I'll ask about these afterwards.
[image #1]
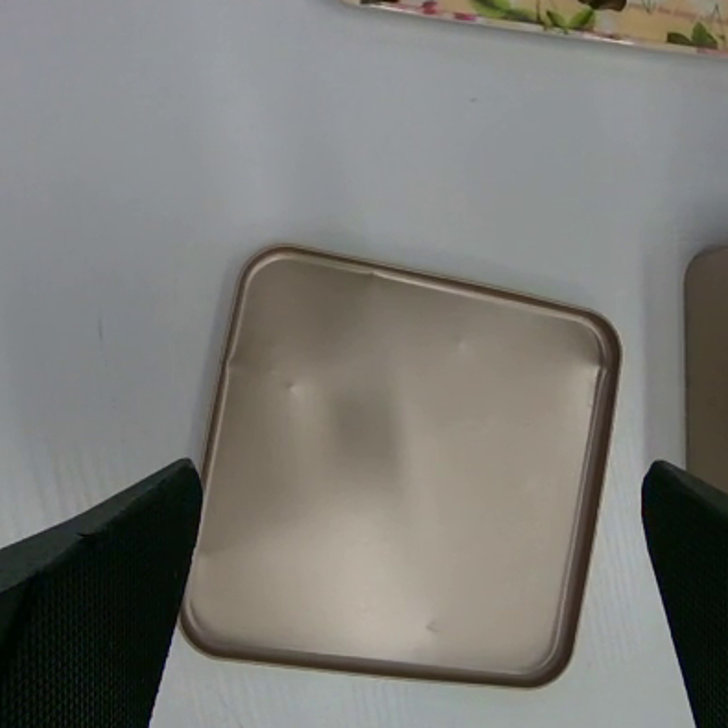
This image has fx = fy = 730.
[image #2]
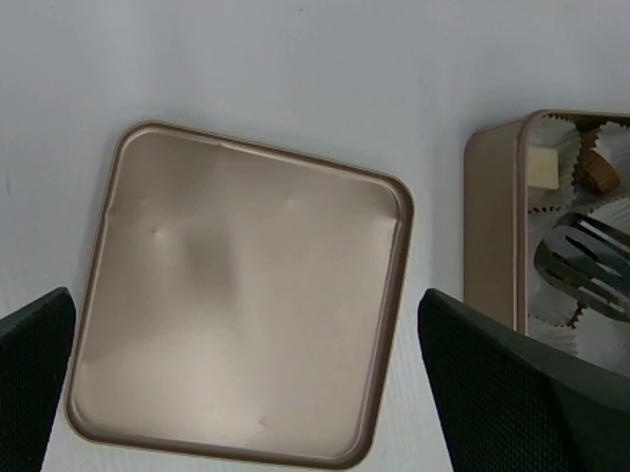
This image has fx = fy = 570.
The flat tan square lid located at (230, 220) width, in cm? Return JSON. {"result_cm": 19.0}
